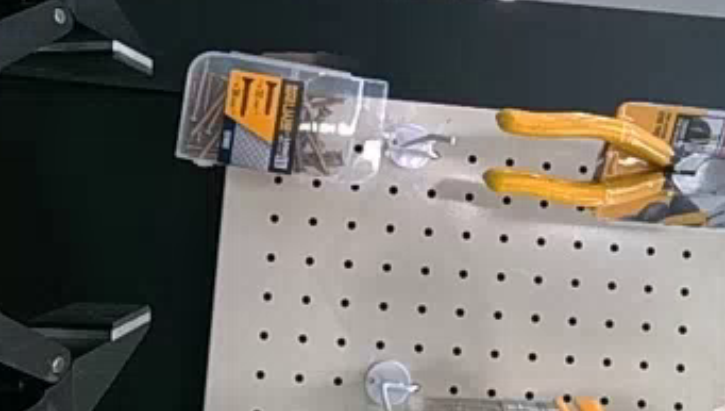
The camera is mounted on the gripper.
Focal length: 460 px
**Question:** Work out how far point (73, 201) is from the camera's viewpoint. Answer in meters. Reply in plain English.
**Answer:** Measured from the camera, point (73, 201) is 0.356 m away.

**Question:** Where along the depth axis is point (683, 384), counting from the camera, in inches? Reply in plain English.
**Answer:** In this image, the depth of point (683, 384) is roughly 14.3 in.

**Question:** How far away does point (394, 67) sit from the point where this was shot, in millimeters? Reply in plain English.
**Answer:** From the viewpoint of this photo, point (394, 67) is 370 mm away.

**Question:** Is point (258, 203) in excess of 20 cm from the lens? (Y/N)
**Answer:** Y

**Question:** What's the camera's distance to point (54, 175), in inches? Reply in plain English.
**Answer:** The range from the camera to point (54, 175) is 14.0 in.

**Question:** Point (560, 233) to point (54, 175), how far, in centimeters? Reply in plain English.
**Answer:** A string stretched from point (560, 233) to point (54, 175) would measure 39.9 cm.

